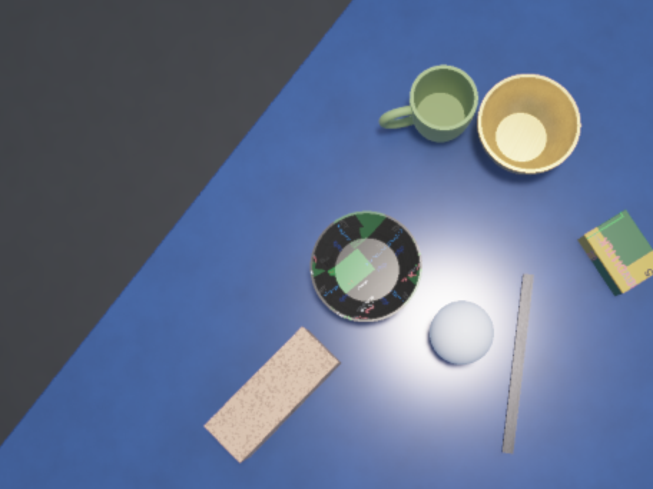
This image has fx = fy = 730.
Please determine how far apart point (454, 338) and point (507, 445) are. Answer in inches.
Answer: 5
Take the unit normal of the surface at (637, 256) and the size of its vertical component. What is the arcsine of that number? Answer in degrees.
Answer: 90
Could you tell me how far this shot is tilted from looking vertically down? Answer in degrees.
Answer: 11
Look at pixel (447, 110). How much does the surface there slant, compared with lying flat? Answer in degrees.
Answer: 0
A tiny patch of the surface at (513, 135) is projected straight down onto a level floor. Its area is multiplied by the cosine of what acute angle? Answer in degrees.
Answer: 0
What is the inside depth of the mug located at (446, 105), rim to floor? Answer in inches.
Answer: 2
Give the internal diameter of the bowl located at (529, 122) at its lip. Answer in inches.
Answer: 4
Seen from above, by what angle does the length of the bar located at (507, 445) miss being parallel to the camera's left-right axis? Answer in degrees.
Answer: 81
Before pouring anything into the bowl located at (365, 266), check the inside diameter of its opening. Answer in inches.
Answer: 4
